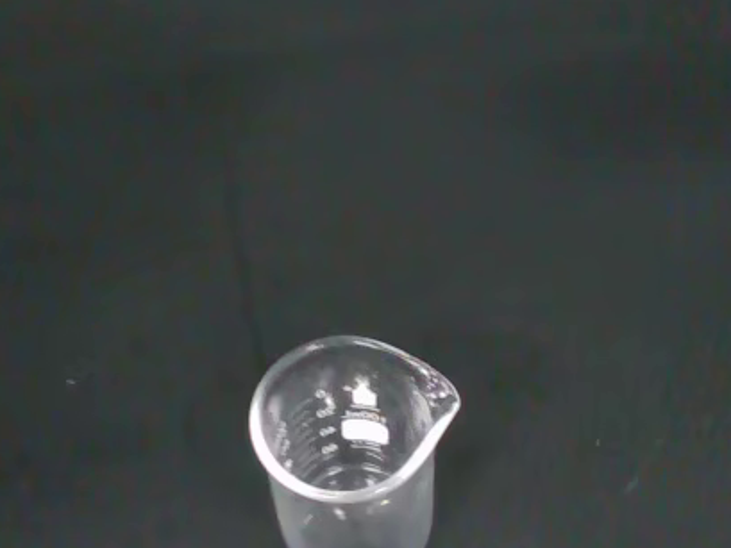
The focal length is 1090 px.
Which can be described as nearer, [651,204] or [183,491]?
[183,491]

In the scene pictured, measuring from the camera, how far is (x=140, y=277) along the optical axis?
0.440 metres

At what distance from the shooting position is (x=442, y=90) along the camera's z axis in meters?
0.501

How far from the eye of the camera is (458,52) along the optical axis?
51.6 centimetres

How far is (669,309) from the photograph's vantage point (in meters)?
0.423

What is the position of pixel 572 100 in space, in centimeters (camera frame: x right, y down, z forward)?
(9.2, -7.7, 49.4)

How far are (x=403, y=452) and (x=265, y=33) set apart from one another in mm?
257

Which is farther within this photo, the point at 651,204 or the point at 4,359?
the point at 651,204

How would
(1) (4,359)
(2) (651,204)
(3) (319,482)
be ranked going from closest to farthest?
(3) (319,482)
(1) (4,359)
(2) (651,204)

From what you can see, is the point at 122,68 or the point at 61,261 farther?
the point at 122,68

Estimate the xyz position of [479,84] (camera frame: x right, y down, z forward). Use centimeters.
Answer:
(5.2, -8.7, 50.3)

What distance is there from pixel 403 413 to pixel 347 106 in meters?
0.200

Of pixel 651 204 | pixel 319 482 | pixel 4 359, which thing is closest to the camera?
pixel 319 482

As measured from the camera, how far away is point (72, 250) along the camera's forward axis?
45.0 cm

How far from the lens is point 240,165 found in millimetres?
476

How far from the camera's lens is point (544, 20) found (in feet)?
1.733

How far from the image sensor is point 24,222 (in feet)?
1.509

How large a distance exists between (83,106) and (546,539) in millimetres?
287

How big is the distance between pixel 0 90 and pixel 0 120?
0.020 metres

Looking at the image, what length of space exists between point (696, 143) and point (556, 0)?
0.109m

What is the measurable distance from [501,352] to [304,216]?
0.104 metres

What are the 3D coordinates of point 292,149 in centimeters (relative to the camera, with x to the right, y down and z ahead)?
(-3.2, -5.5, 48.1)

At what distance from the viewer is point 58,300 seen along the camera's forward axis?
43.4 cm
